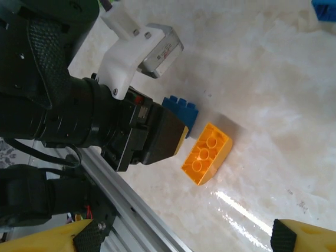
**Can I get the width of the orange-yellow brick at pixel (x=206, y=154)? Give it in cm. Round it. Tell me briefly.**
Around 4 centimetres across.

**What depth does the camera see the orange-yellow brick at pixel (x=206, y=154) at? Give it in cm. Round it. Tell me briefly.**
It's roughly 26 centimetres from the lens.

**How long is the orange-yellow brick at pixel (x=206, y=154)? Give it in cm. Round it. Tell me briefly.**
Estimated 6 centimetres.

